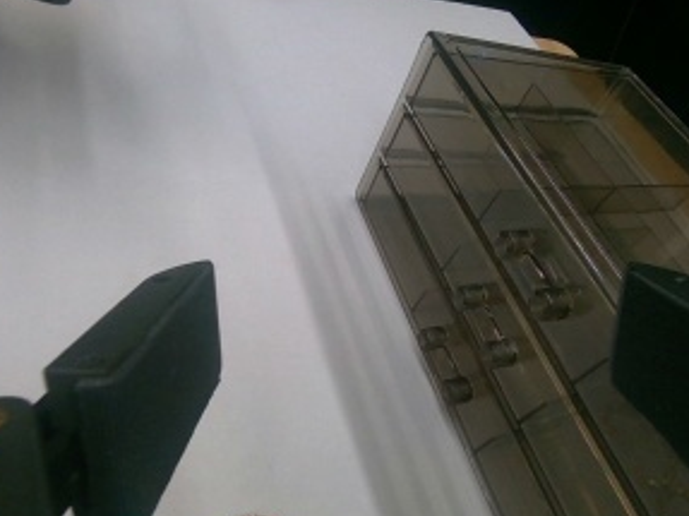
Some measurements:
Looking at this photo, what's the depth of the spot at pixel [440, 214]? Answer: 23.1 cm.
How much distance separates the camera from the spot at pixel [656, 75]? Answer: 130.5 cm.
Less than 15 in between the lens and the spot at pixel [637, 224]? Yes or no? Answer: Yes.
